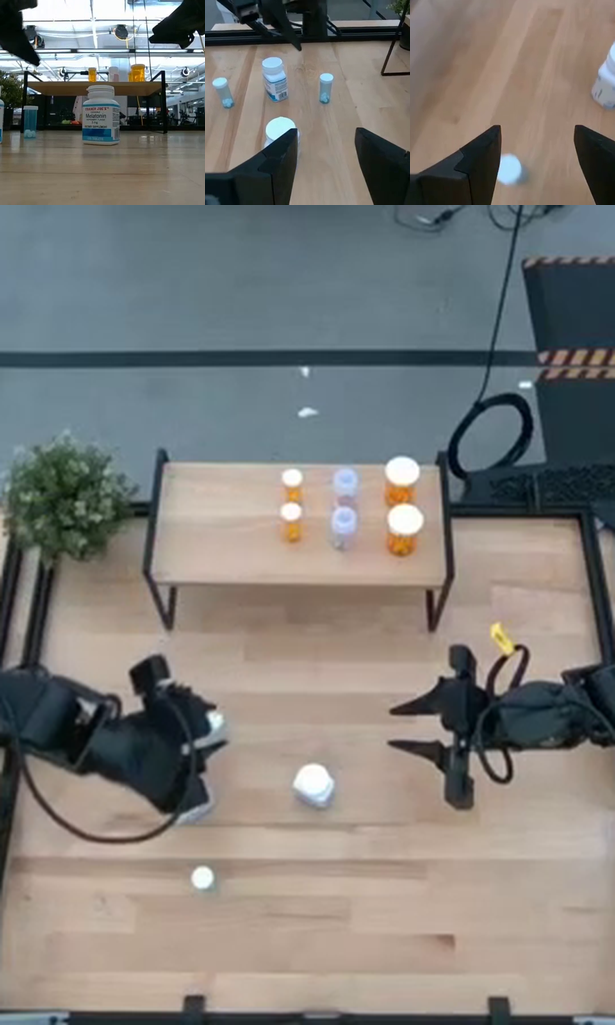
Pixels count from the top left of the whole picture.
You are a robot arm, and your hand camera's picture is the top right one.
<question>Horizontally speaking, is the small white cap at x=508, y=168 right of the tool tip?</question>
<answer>no</answer>
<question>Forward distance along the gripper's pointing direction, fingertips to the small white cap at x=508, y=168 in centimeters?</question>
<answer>4.9</answer>
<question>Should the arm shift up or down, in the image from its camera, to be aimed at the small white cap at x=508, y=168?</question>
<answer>down</answer>
